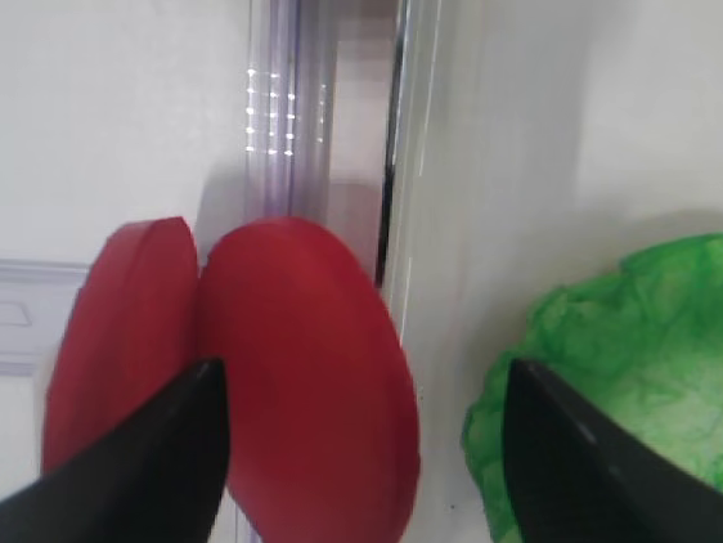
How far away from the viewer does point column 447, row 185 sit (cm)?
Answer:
That's 17.2 cm.
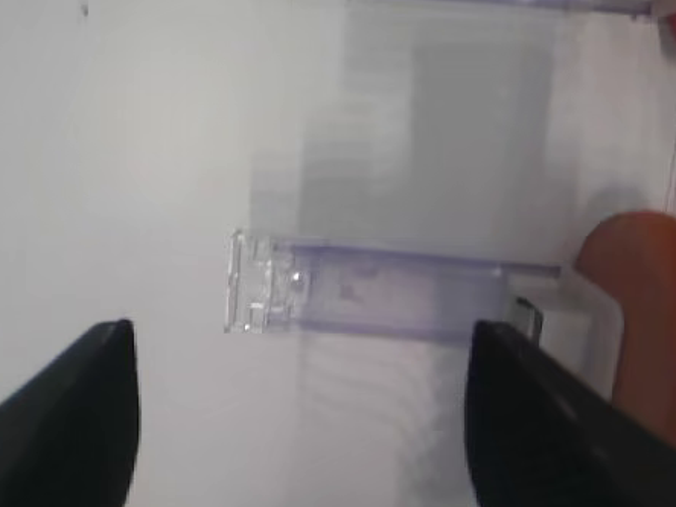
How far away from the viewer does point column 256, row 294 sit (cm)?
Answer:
That's 29.2 cm.
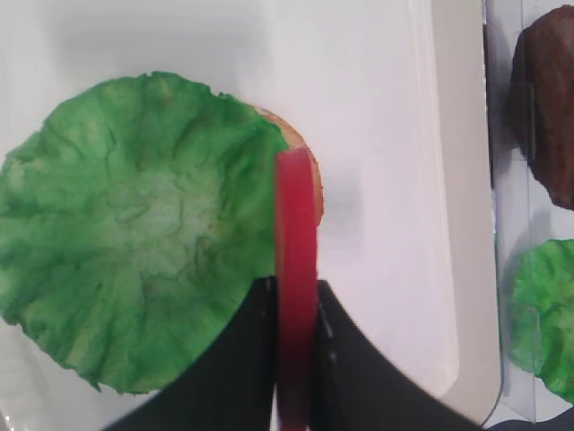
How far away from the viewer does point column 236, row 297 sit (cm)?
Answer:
That's 18.5 cm.
